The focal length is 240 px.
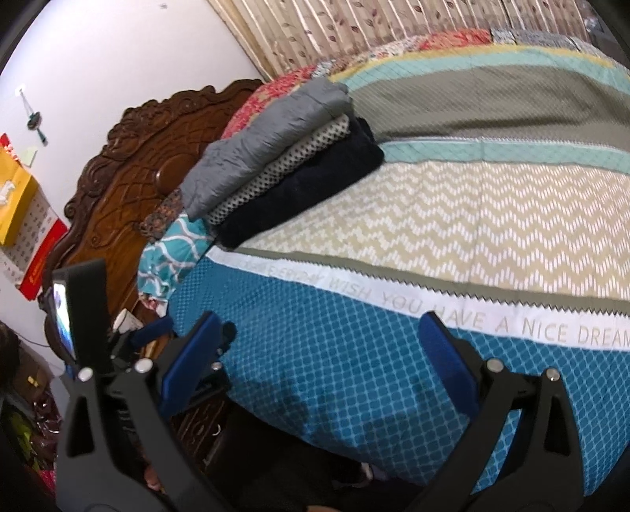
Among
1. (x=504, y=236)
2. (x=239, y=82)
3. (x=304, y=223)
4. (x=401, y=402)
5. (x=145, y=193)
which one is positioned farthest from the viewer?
(x=239, y=82)

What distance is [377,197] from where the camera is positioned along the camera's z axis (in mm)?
446

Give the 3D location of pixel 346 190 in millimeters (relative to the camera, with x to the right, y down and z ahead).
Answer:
(63, -134, 527)

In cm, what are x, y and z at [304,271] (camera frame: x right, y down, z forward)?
(-2.4, 3.5, 41.2)

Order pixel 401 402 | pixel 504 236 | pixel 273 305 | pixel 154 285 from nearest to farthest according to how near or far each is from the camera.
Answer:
pixel 401 402 → pixel 504 236 → pixel 273 305 → pixel 154 285

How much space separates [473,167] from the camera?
1.216 feet

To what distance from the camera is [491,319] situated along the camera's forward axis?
0.671 ft

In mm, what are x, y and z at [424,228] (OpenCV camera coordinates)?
(155, -33, 331)

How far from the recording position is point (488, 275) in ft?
0.76

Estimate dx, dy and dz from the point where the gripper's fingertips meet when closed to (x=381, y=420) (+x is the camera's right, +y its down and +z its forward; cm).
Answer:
(6.3, 13.5, 6.8)

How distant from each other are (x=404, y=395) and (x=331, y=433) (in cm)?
9.1

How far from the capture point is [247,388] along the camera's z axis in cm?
31.0

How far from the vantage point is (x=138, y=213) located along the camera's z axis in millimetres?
799

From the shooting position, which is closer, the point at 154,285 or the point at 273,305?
the point at 273,305

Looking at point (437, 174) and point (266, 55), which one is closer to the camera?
point (437, 174)

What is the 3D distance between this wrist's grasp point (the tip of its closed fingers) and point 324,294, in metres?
0.23

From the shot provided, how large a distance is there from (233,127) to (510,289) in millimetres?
1011

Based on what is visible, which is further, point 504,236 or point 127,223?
point 127,223

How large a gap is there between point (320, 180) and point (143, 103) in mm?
968

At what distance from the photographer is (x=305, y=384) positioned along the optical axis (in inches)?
10.56

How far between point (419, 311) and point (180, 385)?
0.850 feet

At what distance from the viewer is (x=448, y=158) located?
0.42 meters

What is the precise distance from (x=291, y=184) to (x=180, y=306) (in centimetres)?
41.5

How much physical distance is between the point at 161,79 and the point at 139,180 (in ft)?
1.84

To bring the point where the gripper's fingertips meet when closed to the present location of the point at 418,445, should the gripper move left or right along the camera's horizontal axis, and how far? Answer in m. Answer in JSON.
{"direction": "right", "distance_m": 0.092}

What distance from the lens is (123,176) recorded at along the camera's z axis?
725 mm

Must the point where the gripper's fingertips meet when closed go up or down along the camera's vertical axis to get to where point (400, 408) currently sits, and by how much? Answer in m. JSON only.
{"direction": "down", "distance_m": 0.122}
